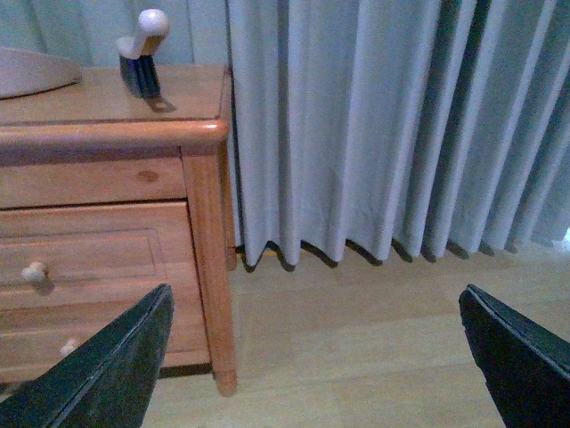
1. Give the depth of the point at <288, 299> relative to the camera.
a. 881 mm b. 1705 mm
a. 881 mm
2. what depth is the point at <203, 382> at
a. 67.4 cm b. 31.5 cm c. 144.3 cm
a. 67.4 cm
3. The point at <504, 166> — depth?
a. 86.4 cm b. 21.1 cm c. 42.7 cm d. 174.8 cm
a. 86.4 cm
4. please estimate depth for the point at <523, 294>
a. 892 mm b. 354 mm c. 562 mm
a. 892 mm
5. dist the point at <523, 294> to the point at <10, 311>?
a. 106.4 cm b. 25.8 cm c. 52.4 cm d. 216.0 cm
a. 106.4 cm
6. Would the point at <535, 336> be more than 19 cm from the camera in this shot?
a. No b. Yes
a. No
